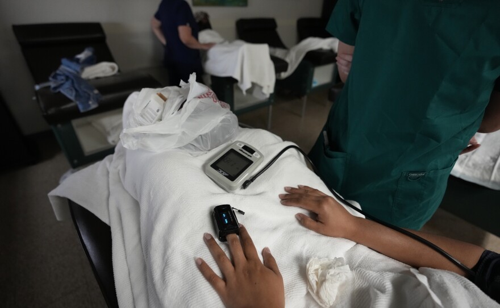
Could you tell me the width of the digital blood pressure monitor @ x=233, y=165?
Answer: Around 100 millimetres
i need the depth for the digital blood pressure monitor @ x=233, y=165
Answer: Around 743 millimetres
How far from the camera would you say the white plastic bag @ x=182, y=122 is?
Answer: Around 753 millimetres
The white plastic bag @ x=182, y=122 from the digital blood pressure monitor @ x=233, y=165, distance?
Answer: Around 182 millimetres
